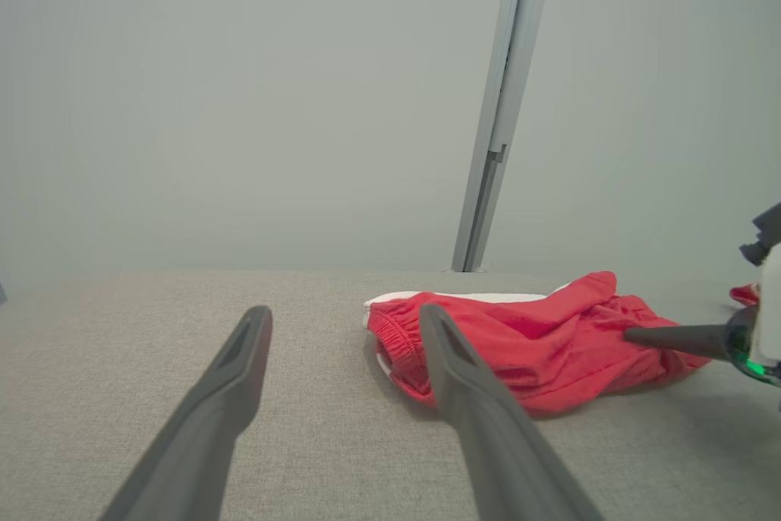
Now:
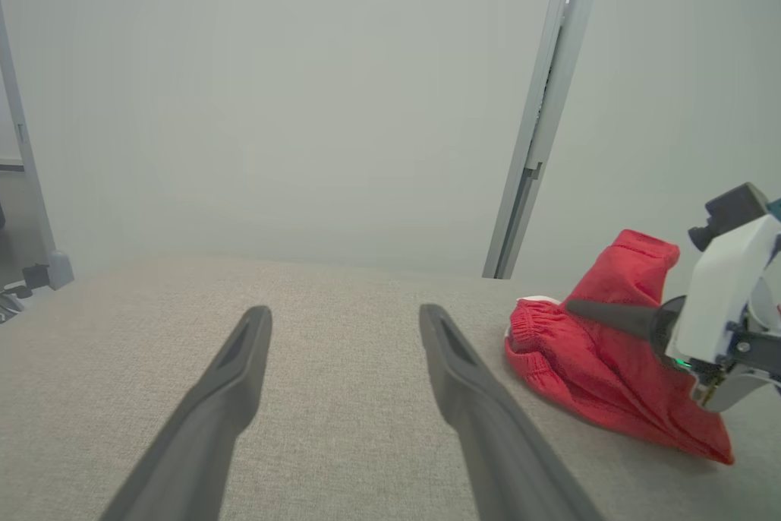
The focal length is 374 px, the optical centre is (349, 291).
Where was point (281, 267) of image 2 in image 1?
[231, 278]
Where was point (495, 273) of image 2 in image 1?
[464, 261]
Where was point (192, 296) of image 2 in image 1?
[124, 323]
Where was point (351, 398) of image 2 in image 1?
[314, 441]
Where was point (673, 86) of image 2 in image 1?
[633, 59]
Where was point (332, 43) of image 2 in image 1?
[275, 23]
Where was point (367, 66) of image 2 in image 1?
[315, 47]
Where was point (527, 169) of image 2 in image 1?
[491, 152]
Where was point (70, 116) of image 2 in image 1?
out of view
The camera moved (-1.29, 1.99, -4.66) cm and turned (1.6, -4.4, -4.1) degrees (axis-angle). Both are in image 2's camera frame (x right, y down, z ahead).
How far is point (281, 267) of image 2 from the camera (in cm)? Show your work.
In image 1: (231, 278)
Lens distortion: small
With the camera's turn undone = (231, 278) rotated by (-1.6, 4.4, 4.1) degrees = (263, 281)
Parallax in x = 263 - 281 = -18 px
Pixels from centre = 263 - 349 = -86 px
Depth = (focal length * move right - pixels from centre * move ahead) / parallax = (374 * (-1.29) - (-86) * (-4.66)) / (-18) = (-482.46 - 400.76) / (-18) = -883.22 / (-18) = 49.1 cm
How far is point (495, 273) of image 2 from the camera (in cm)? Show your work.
In image 1: (464, 261)
Lens distortion: small
With the camera's turn undone = (464, 261) rotated by (-1.6, 4.4, 4.1) degrees = (498, 280)
Parallax in y = 280 - 273 = 7 px, too small to triangulate
Depth by eye ~ 84.2 cm
